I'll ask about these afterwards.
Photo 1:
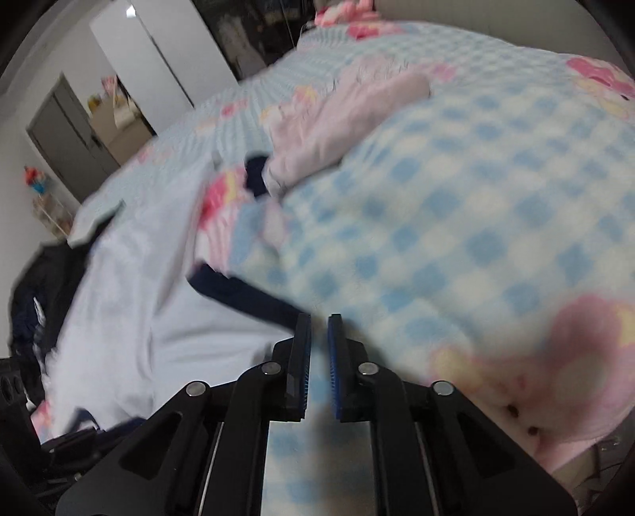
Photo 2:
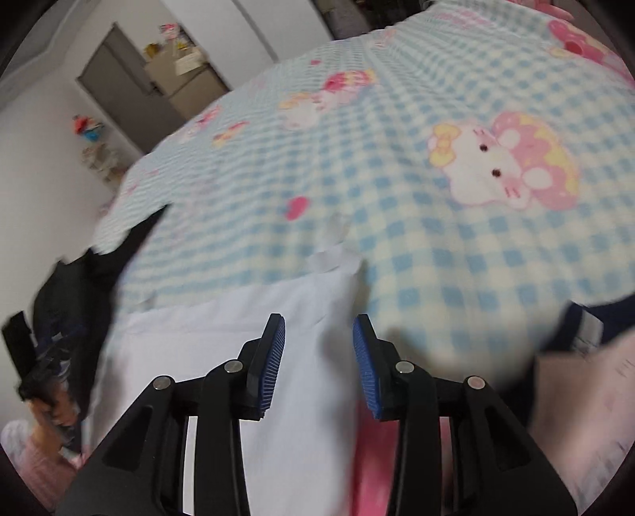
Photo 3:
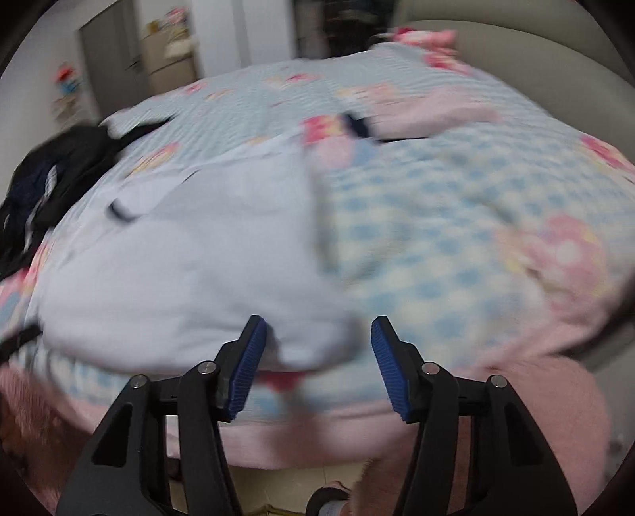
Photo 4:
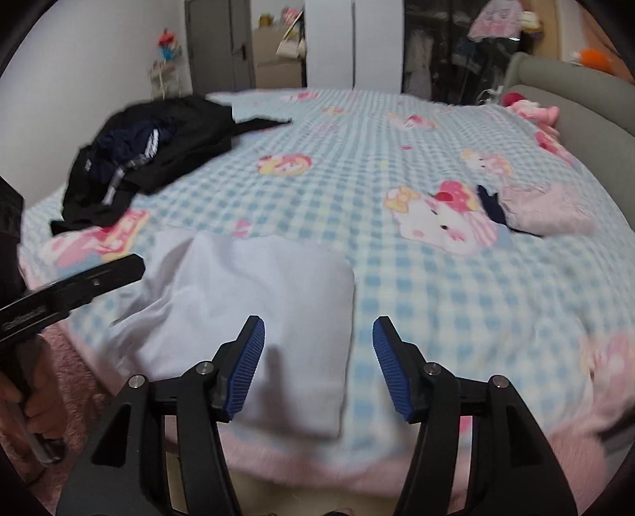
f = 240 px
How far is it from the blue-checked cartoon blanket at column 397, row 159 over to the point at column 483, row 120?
around 574 mm
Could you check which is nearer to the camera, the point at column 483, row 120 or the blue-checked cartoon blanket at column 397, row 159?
the blue-checked cartoon blanket at column 397, row 159
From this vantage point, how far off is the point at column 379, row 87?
around 1550 mm
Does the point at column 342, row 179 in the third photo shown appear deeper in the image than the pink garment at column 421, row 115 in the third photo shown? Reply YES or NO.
NO
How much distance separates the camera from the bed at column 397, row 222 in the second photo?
around 194 mm
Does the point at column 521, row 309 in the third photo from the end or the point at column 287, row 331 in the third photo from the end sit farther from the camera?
the point at column 287, row 331 in the third photo from the end
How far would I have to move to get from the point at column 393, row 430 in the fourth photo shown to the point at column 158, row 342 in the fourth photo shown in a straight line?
around 178 mm
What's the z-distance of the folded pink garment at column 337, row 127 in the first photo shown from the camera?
around 196 mm
